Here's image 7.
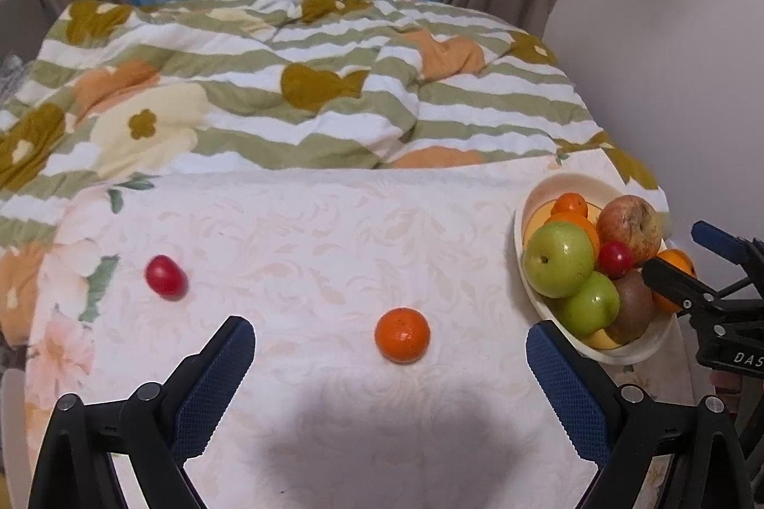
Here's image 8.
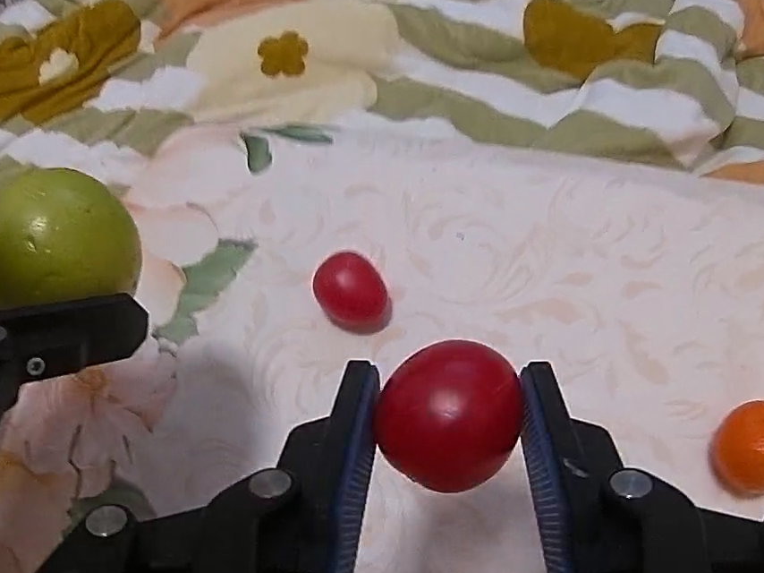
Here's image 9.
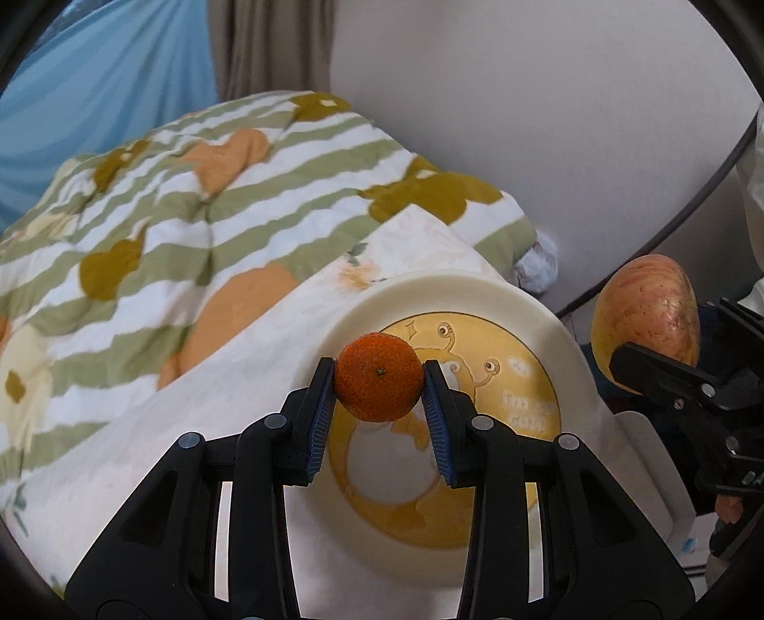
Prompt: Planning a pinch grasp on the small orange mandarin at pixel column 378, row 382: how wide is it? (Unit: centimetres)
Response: 3.3 cm.

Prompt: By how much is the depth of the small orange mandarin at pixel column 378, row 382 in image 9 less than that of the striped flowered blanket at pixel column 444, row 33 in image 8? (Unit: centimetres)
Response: 54.5 cm.

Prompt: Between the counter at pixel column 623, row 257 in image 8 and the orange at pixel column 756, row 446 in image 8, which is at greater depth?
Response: The counter.

